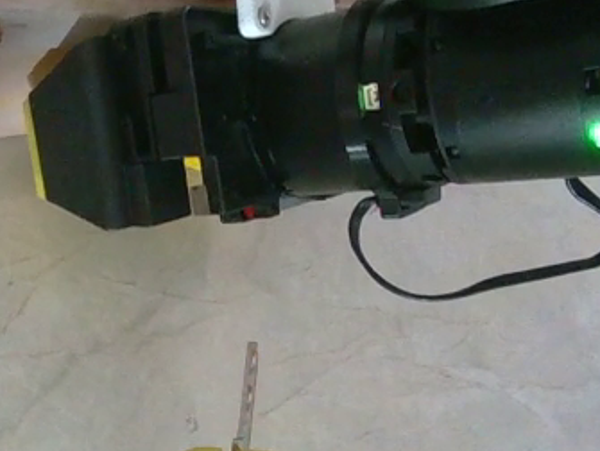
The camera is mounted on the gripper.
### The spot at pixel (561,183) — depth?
50 cm

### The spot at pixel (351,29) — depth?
20 cm

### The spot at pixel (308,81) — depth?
20 cm

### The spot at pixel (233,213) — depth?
23 cm

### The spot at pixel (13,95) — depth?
24 cm

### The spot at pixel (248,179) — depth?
21 cm

